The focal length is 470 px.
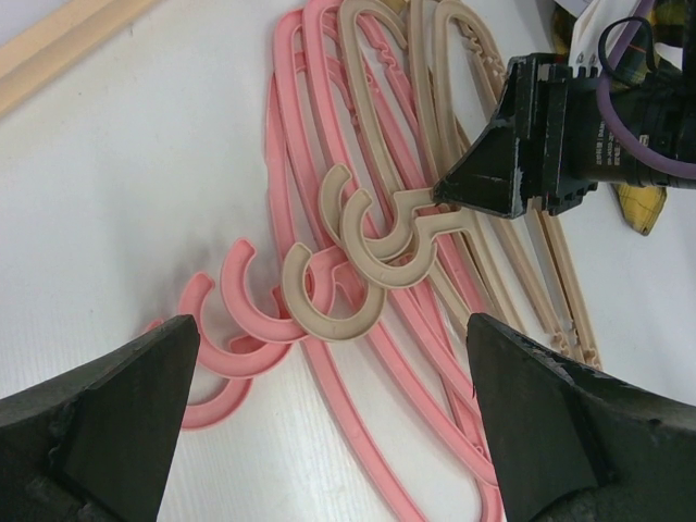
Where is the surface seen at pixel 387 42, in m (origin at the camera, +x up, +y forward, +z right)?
(0.194, 0.419, 0.035)

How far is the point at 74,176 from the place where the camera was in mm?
300

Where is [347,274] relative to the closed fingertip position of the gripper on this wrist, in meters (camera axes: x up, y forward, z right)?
(0.009, 0.191, 0.005)

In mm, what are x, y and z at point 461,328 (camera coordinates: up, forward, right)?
(-53, 370, 89)

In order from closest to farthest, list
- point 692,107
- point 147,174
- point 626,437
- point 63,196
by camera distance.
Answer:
point 626,437 < point 692,107 < point 63,196 < point 147,174

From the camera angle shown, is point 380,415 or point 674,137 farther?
point 380,415

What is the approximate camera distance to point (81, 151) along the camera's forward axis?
0.999ft

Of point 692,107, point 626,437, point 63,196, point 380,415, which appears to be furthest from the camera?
point 380,415

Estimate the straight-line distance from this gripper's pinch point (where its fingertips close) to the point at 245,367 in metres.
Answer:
0.168

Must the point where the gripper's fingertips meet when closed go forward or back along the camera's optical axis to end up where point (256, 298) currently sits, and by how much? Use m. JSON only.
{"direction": "forward", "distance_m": 0.181}

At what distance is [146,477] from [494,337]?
0.300ft

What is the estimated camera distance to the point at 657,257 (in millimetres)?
509

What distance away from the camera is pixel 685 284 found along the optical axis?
0.518 meters

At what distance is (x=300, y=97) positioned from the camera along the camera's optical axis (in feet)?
1.222

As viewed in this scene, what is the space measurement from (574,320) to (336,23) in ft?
1.104

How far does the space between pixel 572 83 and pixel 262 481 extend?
0.314m

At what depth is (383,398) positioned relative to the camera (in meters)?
0.352

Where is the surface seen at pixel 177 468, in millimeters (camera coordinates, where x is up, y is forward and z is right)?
(-130, 290, -107)

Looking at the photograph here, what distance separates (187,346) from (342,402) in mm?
216

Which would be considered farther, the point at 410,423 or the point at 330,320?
the point at 410,423

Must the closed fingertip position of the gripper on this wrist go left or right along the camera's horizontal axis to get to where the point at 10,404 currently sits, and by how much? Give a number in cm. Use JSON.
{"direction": "left", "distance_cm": 5.4}

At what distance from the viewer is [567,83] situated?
27.5cm

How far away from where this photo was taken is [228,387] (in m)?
0.306

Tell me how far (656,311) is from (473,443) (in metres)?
0.270

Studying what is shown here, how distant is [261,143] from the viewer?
0.356 metres

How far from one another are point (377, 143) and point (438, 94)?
8.1 centimetres

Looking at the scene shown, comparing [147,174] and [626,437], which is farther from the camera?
[147,174]
